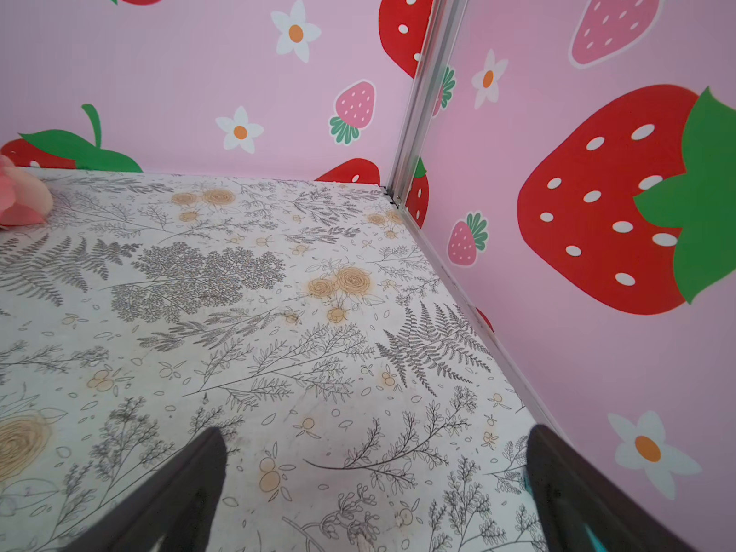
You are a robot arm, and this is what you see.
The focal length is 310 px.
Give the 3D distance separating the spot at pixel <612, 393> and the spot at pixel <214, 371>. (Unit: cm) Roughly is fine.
35
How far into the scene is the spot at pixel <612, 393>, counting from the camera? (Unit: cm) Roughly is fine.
28
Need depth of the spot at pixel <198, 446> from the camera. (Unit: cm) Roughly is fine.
9
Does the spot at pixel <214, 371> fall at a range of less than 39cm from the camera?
Yep.
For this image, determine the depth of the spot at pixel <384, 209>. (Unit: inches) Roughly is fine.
20
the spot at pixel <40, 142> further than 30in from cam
Nope.
